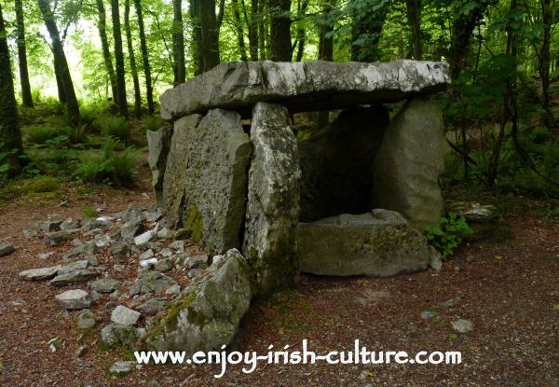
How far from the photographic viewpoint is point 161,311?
3061mm

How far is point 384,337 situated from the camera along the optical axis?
10.3 feet

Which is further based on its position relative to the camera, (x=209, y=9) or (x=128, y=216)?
(x=209, y=9)

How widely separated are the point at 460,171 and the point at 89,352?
18.6ft

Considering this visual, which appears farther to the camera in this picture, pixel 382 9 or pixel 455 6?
pixel 382 9

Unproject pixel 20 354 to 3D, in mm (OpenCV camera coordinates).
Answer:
(-1628, 1015, 2801)

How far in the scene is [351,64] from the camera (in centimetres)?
414

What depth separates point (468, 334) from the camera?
3.14 m

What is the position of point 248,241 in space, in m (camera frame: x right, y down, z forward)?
(-0.26, 0.41, 3.76)

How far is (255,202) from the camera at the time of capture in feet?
12.1

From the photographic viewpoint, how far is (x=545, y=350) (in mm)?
2889

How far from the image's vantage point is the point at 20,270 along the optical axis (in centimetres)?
407

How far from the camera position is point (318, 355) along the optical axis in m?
2.89

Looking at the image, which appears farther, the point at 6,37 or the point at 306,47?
the point at 306,47

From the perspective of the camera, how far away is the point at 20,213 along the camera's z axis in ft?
20.2

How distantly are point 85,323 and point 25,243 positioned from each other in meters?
2.32

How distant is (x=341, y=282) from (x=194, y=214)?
5.27ft

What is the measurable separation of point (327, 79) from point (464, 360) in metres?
2.51

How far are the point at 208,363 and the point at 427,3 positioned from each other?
5.02 metres

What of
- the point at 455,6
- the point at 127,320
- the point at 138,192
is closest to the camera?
the point at 127,320

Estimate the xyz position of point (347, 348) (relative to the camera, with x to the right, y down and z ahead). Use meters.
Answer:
(0.45, 1.04, 2.98)

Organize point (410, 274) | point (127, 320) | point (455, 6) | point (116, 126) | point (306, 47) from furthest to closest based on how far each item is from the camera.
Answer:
point (306, 47) > point (116, 126) > point (455, 6) > point (410, 274) > point (127, 320)

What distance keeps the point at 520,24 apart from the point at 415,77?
1.43 meters
